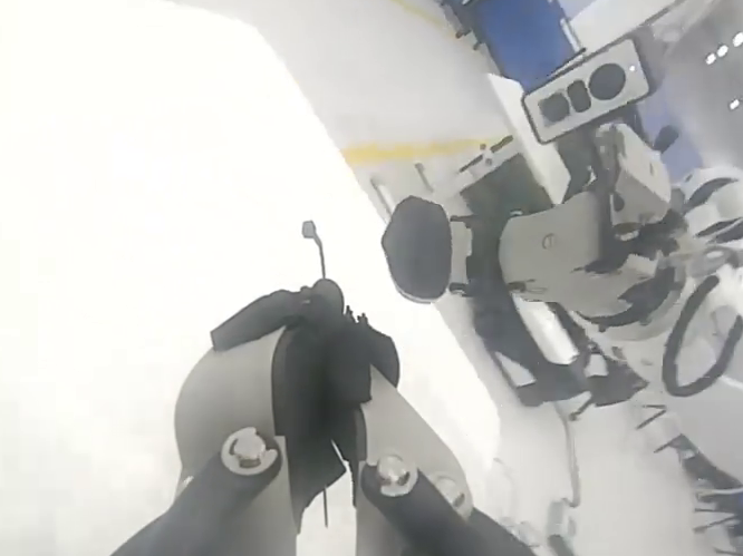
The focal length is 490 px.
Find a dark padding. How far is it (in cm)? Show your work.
Position in the image: (416, 242)
Edge pixels: (416, 196), (416, 299)
Size in pixels = 299 − 196 = 103 px
Real size ≈ 5.9 cm
Distance = focal length × real size ÷ size in pixels = 490 × 5.9 ÷ 103 = 28.1 cm
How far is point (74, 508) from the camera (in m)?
0.239
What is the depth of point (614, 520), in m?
2.697
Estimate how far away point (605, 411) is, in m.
3.458
